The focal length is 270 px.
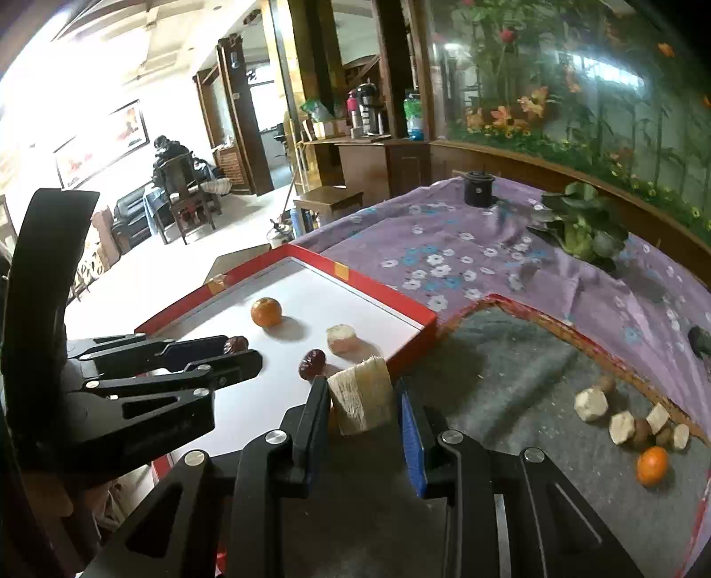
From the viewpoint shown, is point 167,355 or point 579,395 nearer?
point 167,355

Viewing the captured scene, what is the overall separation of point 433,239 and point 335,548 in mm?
401

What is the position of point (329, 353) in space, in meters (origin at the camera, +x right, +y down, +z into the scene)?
(-0.027, 0.034, 0.247)

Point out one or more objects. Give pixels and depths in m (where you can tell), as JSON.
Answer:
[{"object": "orange", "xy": [652, 465]}, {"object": "mat", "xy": [511, 383], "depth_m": 0.202}]

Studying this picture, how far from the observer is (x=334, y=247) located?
1.365 ft

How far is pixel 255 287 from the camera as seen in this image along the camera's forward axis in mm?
348

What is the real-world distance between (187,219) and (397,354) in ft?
11.57

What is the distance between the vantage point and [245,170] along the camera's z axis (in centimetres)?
322.6

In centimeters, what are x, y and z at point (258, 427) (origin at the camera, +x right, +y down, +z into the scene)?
(-7.9, 8.7, 19.3)

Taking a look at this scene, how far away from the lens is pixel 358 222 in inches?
17.92

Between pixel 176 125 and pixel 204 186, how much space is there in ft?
6.76

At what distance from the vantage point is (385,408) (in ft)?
0.36

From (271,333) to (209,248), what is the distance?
8.391 ft

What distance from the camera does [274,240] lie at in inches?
77.24

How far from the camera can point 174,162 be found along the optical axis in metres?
1.98

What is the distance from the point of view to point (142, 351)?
129mm

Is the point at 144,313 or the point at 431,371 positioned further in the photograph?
the point at 144,313

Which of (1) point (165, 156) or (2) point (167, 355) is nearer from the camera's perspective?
(2) point (167, 355)
